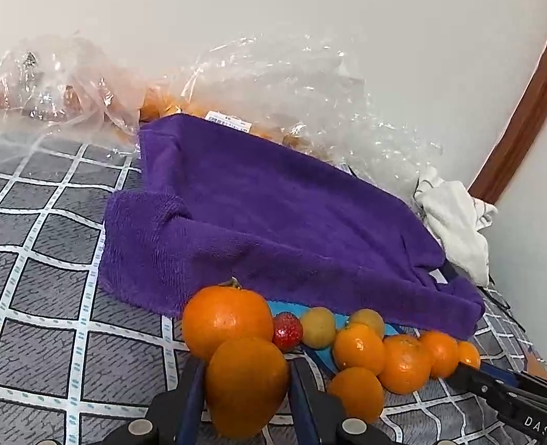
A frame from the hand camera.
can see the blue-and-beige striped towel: No
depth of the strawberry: 0.16 m
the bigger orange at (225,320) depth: 0.12 m
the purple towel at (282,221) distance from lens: 0.28 m
